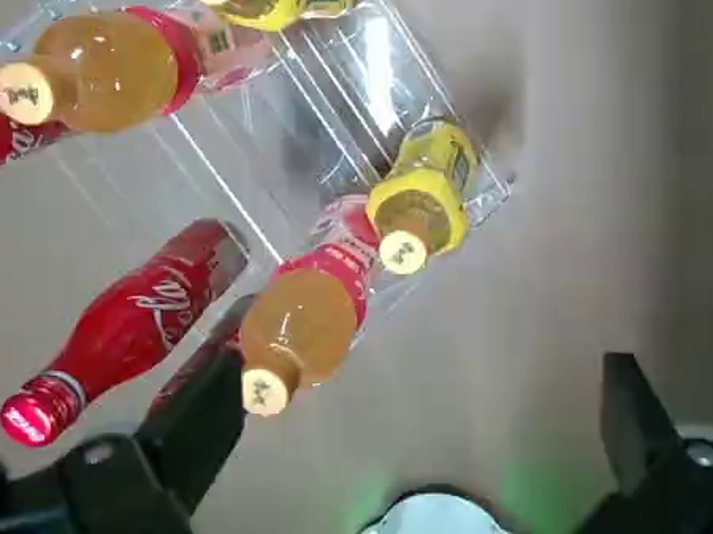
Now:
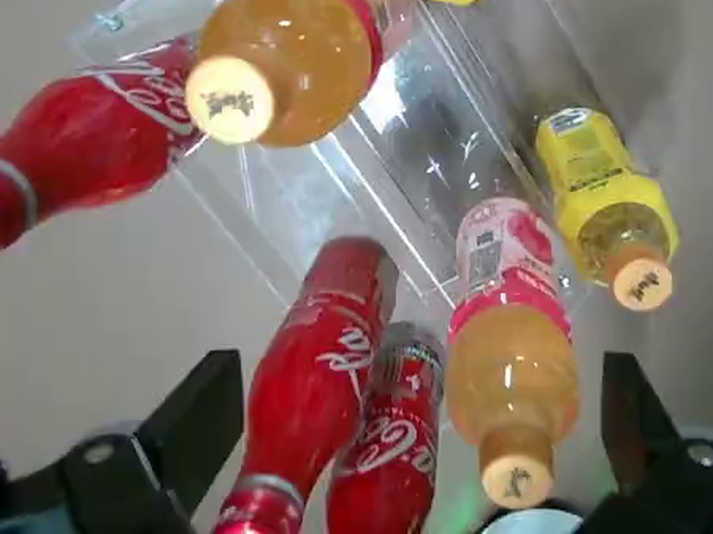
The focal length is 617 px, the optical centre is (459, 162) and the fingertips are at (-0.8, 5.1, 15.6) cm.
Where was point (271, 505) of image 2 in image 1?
[57, 392]
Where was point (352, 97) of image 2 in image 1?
[155, 99]
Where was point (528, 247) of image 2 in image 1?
[354, 231]
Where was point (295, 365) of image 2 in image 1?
[116, 302]
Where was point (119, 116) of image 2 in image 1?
out of view
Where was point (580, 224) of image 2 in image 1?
[376, 207]
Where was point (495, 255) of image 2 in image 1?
[323, 237]
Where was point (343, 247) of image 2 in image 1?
[192, 226]
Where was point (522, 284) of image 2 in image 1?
[325, 256]
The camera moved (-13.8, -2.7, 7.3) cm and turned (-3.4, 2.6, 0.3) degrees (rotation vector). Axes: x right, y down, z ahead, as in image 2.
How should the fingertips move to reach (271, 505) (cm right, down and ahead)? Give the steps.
Same point in image 1: (57, 392)
Lens distortion: small
With the camera's turn undone = (57, 392) rotated by (3.4, -2.6, -0.3) degrees = (26, 360)
Shift in x = 26 - 271 = -245 px
Pixels from centre = 26 - 459 = -433 px
Depth = (focal length * move right - pixels from centre * move ahead) / shift = (617 * (-13.8) - (-433) * 7.3) / (-245) = (-8514.6 - (-3160.9)) / (-245) = -5353.7 / (-245) = 21.9 cm
Right of the camera ≈ -6.7 cm
Down from the camera ≈ 12.4 cm
Offset = (right, down, depth) - fingertips = (-6.7, 12.4, 21.9) - (-0.8, 5.1, 15.6) = (-5.9, 7.3, 6.3) cm
Between the fingers? no
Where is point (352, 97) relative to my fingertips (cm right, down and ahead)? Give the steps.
Same point in image 1: (155, 99)
Lens distortion: small
With the camera's turn undone = (155, 99) rotated by (3.4, -2.6, -0.3) degrees = (116, 61)
Shift in x = 116 - 352 = -236 px
Pixels from centre = 116 - 459 = -343 px
Depth = (focal length * move right - pixels from centre * move ahead) / shift = (617 * (-13.8) - (-343) * 7.3) / (-236) = (-8514.6 - (-2503.9)) / (-236) = -6010.7 / (-236) = 25.5 cm
Right of the camera = (x - centre x) * depth / focal length = (352 - 459) * 25.5 / 617 = -4.4 cm
Down from the camera = (y - centre y) * depth / focal length = (97 - 162) * 25.5 / 617 = -2.7 cm
Offset = (right, down, depth) - fingertips = (-4.4, -2.7, 25.5) - (-0.8, 5.1, 15.6) = (-3.6, -7.8, 9.9) cm
Between the fingers? no
